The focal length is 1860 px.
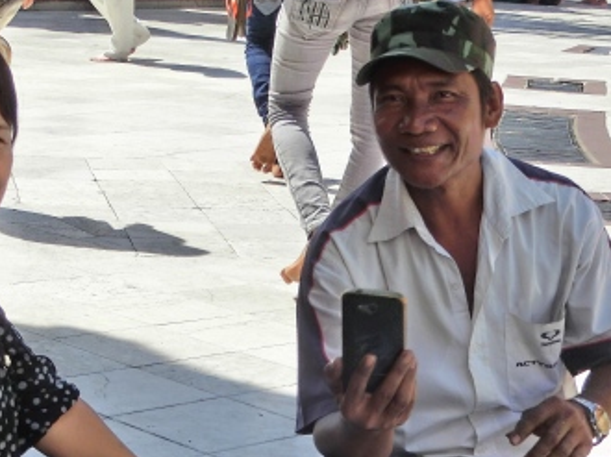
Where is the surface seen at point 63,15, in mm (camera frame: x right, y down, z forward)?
(-2311, -2033, 17863)

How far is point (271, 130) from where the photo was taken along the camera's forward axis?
6562mm

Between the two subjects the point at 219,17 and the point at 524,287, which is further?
the point at 219,17

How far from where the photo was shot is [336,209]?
359cm

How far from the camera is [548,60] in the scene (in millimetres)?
15479

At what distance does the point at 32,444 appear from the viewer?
10.2 feet

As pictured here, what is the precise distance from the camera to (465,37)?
11.2 feet

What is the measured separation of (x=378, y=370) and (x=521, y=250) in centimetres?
50

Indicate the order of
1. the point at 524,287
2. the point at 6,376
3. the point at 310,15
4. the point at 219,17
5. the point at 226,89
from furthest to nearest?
1. the point at 219,17
2. the point at 226,89
3. the point at 310,15
4. the point at 524,287
5. the point at 6,376

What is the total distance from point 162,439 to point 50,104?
257 inches

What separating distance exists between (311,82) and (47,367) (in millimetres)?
3390

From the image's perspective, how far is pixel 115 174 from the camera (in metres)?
8.56

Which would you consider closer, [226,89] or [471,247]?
[471,247]

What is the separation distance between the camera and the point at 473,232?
3543 millimetres

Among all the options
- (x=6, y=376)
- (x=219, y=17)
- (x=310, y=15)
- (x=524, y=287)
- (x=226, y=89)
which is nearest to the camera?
(x=6, y=376)

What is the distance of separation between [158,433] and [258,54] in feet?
11.4

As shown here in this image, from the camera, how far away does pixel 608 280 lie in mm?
3528

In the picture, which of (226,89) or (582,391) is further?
(226,89)

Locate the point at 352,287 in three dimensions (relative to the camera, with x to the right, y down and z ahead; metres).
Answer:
(0.09, 0.11, 3.48)

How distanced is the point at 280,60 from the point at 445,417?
292 cm

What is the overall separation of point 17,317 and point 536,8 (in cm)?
1686

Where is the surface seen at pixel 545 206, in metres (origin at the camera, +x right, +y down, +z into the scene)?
(0.45, -0.04, 3.53)

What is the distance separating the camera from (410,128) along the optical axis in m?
3.40
